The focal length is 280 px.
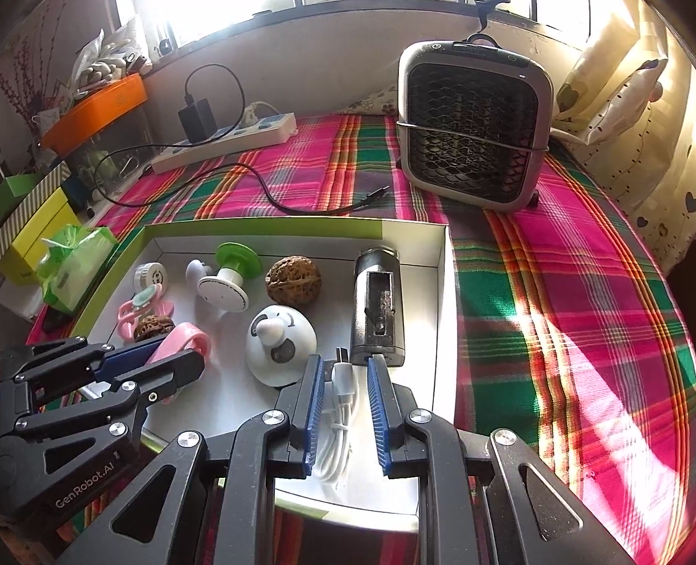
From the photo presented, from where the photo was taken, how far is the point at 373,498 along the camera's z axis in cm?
9.5

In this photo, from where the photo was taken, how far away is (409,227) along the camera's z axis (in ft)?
0.50

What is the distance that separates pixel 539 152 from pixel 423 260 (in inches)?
4.75

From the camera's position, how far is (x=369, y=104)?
384mm

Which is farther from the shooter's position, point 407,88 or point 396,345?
point 407,88

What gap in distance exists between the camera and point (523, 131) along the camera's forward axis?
14.2 cm

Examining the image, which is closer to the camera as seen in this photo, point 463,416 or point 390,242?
point 463,416

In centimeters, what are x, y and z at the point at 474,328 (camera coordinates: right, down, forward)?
(7.1, 2.5, 14.4)

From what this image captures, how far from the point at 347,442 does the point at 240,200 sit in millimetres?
232

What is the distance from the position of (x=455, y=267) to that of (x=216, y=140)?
0.38 metres

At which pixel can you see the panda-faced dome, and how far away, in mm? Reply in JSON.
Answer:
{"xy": [281, 346], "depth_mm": 124}

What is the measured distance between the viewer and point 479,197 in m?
0.20

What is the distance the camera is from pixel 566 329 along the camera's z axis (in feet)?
0.44

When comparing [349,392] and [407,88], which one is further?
[407,88]

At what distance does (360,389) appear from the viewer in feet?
0.42

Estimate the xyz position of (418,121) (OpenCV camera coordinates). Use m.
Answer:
(0.053, -0.120, 0.179)

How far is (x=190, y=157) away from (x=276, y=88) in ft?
0.68

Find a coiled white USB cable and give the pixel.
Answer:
(343,410)

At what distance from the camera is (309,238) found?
17.3cm
